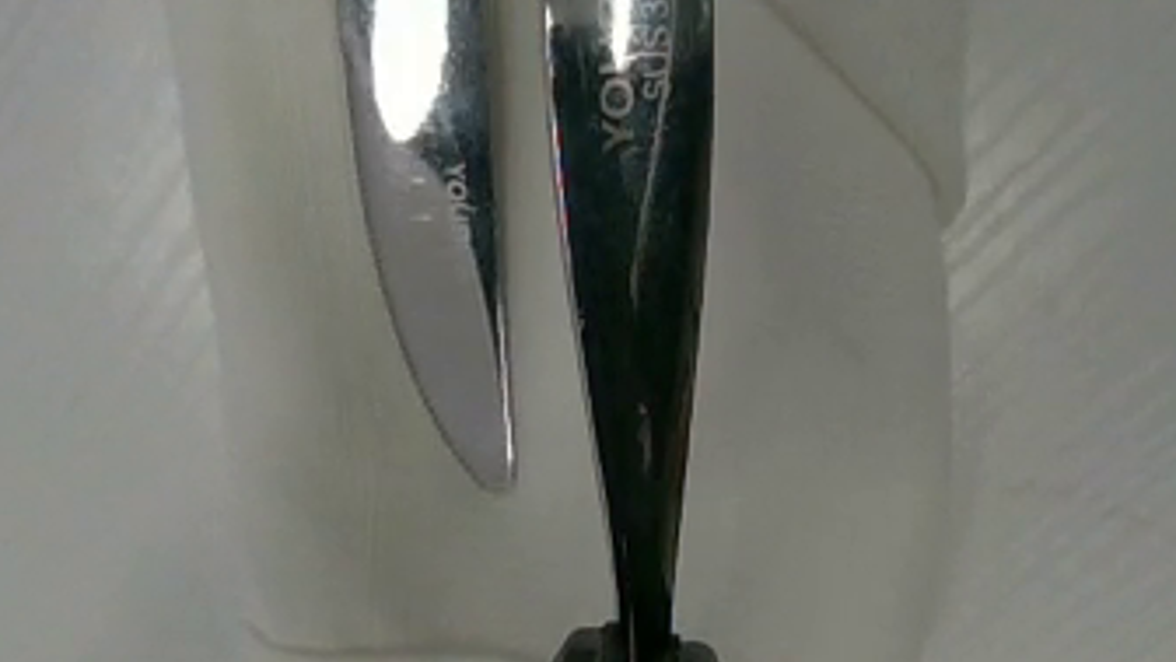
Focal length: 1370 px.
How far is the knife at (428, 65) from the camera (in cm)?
17.0
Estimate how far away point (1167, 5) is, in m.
0.159
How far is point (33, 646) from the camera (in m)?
0.215
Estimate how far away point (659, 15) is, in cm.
11.6
